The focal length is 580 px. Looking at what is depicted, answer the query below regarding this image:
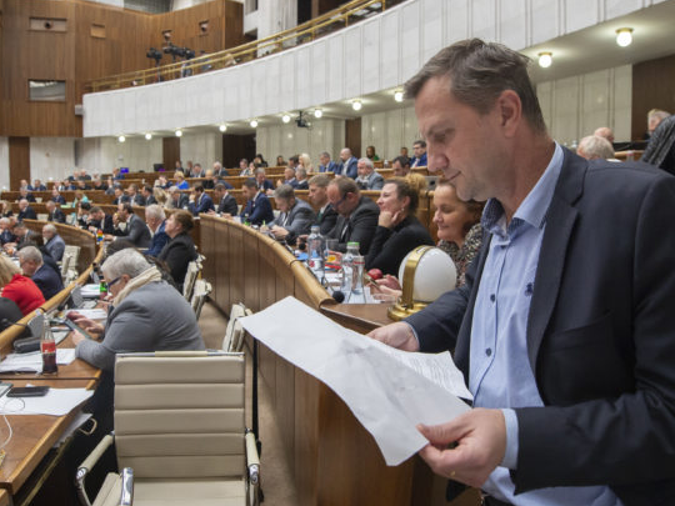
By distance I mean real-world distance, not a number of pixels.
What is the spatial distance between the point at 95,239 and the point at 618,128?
10037 mm

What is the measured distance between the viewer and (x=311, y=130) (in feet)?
59.3

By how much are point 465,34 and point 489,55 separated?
9.92 m

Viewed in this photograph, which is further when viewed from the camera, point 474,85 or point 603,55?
point 603,55

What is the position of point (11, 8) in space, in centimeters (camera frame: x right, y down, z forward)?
(-1242, -935, 2131)

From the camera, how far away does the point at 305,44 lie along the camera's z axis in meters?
15.1

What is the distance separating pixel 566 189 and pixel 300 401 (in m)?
2.12

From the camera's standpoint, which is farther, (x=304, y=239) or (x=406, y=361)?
(x=304, y=239)

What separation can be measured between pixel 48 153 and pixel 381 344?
2457 centimetres

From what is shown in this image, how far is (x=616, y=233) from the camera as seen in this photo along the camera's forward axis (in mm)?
897

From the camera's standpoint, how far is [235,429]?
2.46 meters

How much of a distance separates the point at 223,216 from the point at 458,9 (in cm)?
565

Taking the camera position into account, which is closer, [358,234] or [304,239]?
[358,234]

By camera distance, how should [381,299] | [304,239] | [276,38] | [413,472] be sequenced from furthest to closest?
[276,38]
[304,239]
[381,299]
[413,472]

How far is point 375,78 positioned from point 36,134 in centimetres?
1541

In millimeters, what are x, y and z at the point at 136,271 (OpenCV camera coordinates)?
(-1267, 118, 3541)

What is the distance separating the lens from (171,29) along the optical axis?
929 inches

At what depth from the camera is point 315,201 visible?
643cm

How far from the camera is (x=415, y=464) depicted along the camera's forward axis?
1945 mm

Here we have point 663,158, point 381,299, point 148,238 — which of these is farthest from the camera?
point 148,238

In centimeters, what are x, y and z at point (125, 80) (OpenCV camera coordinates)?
(-820, -667, 2190)

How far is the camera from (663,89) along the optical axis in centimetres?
1018

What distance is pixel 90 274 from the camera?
249 inches
